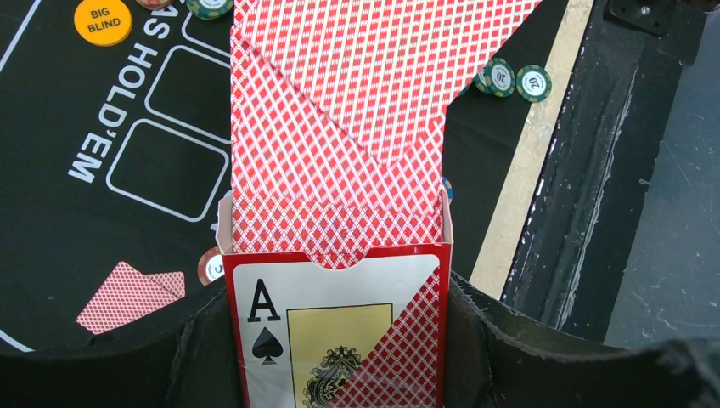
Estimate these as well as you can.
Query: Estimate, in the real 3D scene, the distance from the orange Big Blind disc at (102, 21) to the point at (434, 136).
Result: ~38.1 cm
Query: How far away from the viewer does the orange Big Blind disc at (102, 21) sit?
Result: ~33.7 cm
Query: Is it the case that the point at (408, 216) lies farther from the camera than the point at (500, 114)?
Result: no
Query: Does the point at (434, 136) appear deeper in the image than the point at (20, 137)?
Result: no
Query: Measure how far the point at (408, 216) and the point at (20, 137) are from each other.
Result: ~39.1 cm
